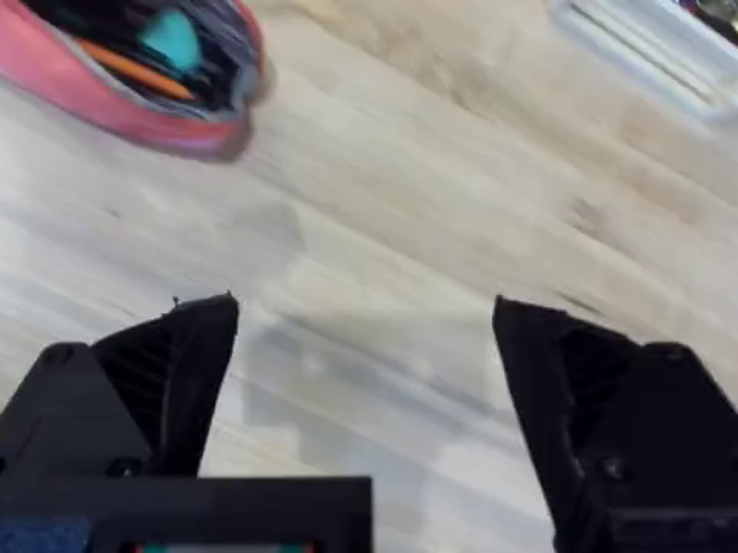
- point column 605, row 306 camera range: 49.5 cm
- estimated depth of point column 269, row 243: 44.9 cm
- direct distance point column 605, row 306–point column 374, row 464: 24.1 cm
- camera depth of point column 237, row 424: 44.0 cm
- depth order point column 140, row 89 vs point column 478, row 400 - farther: Point column 478, row 400
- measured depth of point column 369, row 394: 45.8 cm
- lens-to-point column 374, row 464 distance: 45.5 cm
